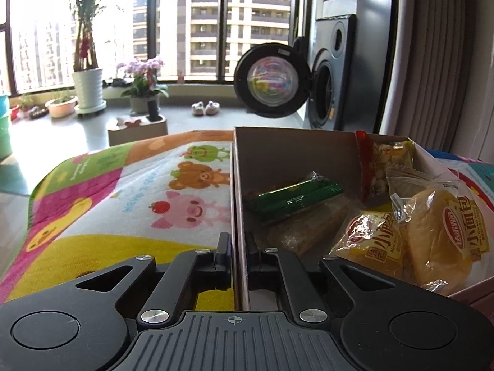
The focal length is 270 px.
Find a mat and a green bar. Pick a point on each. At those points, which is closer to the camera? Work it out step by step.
Mat: pixel (132, 194), depth ≈ 26.9 cm
Green bar: pixel (296, 196), depth ≈ 19.8 cm
Comparison: 19.8 < 26.9
Closer: green bar
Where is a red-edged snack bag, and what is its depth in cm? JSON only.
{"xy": [382, 158], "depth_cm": 23.6}
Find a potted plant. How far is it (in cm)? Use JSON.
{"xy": [87, 86], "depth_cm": 211.4}
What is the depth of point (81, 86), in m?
2.098
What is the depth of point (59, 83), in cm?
253.8
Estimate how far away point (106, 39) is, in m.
2.201
